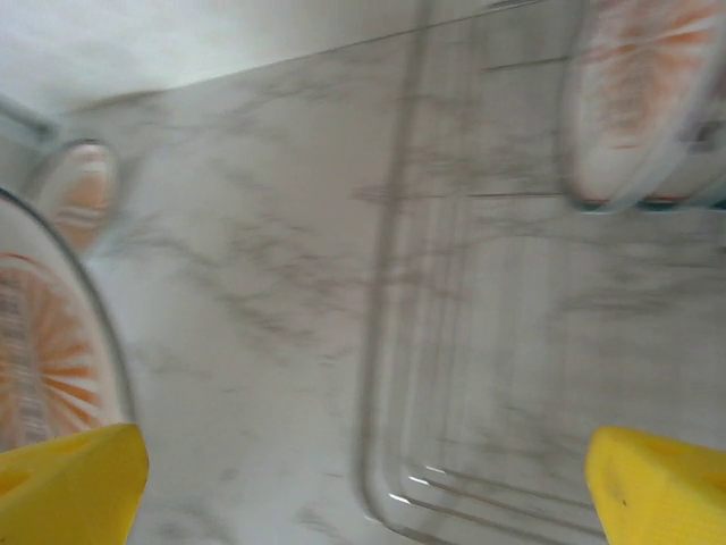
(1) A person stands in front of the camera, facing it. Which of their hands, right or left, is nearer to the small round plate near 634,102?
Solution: left
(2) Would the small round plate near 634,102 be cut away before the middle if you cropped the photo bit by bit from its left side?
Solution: no
